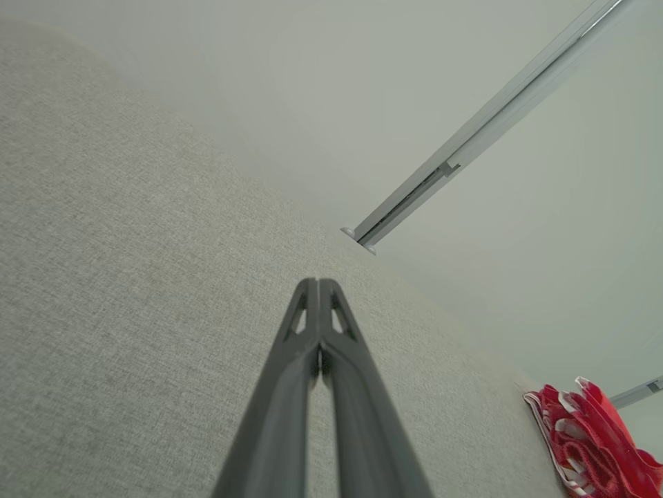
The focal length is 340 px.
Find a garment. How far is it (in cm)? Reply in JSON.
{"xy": [596, 446], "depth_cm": 38.3}
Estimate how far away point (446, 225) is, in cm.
78.6
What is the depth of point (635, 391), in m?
1.039
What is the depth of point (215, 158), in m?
0.365
